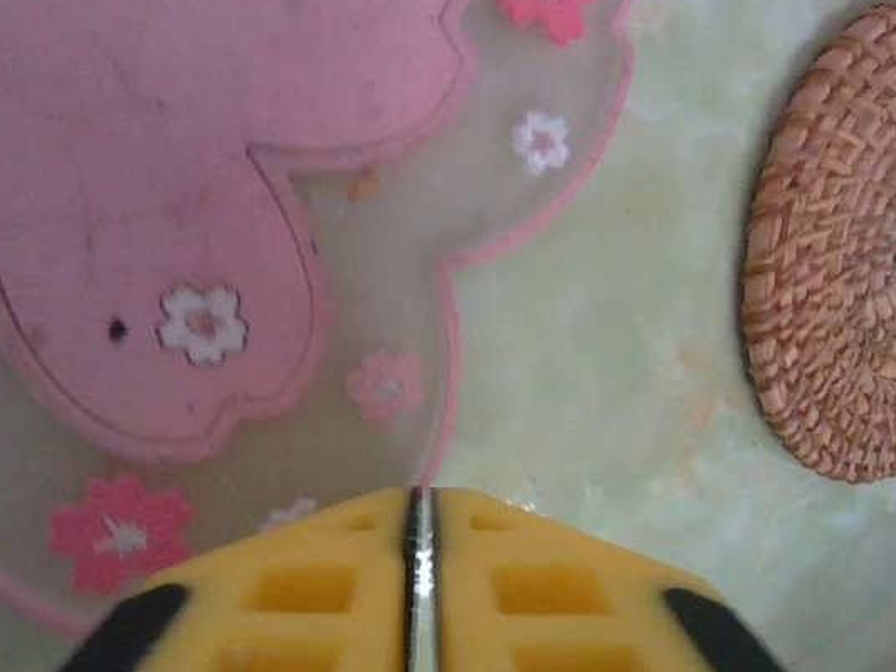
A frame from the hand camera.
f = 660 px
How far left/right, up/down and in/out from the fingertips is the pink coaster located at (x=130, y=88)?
Left by 3.3 cm, up by 5.5 cm, forward by 0.5 cm

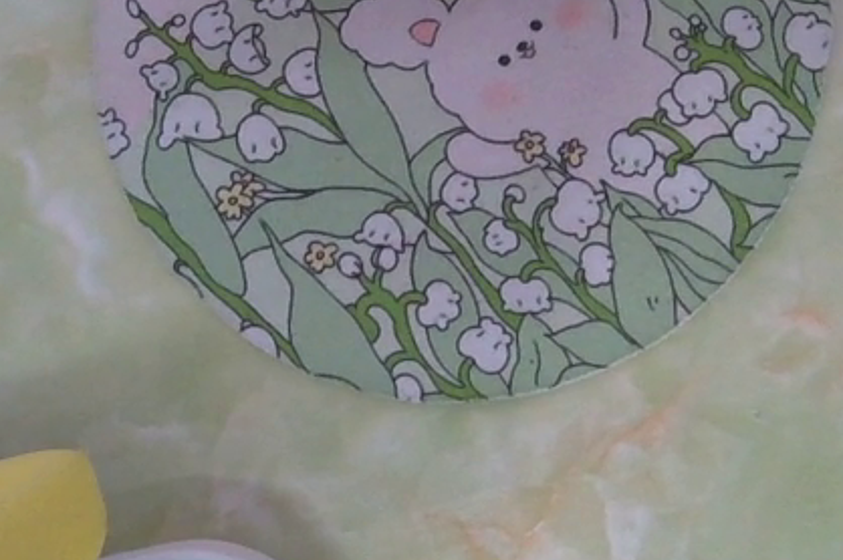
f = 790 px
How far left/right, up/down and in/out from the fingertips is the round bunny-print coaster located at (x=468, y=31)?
Left by 0.3 cm, up by 2.3 cm, forward by 11.8 cm

